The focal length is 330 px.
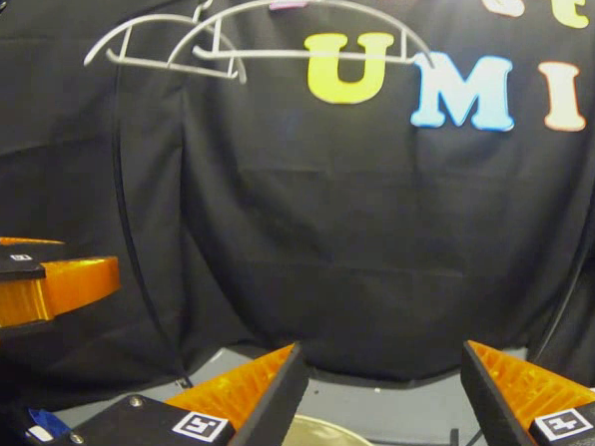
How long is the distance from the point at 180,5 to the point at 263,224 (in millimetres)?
1081

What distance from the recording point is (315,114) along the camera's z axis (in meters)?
1.020

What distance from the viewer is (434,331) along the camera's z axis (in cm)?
102.8

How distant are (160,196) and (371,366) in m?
1.061

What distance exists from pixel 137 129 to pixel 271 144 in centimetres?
49.8

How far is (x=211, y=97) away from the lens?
1111 millimetres

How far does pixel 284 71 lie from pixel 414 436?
1494 millimetres

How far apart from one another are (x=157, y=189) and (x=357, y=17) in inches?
40.40

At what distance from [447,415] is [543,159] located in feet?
3.582

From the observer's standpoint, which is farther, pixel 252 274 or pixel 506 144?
pixel 252 274

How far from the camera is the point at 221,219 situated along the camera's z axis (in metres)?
1.161

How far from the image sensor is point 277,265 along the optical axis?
1131 mm

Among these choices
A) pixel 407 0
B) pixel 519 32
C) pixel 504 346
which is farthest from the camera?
pixel 504 346

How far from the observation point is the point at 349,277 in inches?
41.71

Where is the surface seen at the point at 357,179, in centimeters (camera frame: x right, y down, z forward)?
(19.2, -16.0, 100.5)

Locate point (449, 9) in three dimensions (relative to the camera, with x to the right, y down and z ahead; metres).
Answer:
(0.495, -0.899, 0.826)

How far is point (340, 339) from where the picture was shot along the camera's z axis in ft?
3.665

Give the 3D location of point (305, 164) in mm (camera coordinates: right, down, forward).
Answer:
(24, -220, 1046)

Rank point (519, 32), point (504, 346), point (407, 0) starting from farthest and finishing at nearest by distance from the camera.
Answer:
1. point (504, 346)
2. point (407, 0)
3. point (519, 32)

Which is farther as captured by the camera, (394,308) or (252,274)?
(252,274)

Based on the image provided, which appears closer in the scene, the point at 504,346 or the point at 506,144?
the point at 506,144

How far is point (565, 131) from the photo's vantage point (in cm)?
77.4

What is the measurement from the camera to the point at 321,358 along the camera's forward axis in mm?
1162
